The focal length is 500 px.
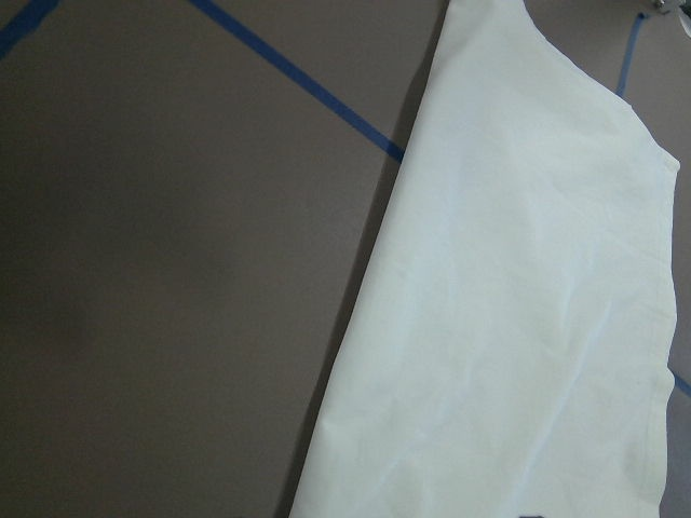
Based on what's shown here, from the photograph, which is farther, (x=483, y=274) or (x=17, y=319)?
(x=483, y=274)

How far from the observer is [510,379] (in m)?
0.350

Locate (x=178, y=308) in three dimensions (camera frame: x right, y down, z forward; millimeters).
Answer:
(-84, 23, 253)

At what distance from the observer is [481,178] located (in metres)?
0.371

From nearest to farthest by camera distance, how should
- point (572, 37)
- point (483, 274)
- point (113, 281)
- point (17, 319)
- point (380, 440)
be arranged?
point (17, 319) → point (113, 281) → point (380, 440) → point (483, 274) → point (572, 37)

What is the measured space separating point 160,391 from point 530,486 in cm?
26.0

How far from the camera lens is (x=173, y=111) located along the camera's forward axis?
0.878ft

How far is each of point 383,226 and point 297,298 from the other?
77 millimetres

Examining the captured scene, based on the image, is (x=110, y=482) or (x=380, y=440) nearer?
(x=110, y=482)

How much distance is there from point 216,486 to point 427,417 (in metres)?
0.131

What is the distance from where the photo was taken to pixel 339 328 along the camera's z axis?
0.972ft

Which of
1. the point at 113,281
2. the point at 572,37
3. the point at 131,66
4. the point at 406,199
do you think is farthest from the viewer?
the point at 572,37

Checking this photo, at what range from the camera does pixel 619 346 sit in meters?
0.420

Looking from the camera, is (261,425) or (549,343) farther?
(549,343)

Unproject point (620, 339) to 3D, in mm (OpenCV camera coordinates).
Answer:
(231, 65, 423)

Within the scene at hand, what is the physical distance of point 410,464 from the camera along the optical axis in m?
0.300

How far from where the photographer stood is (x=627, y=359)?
42.3 cm

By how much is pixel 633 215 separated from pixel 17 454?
0.495 metres

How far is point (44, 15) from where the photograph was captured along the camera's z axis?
244 mm

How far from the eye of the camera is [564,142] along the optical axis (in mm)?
428

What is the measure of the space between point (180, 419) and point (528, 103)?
35.3 centimetres

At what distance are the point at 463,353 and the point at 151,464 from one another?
0.199 meters

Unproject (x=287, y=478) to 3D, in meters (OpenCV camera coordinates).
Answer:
(-0.031, 0.115, 0.267)
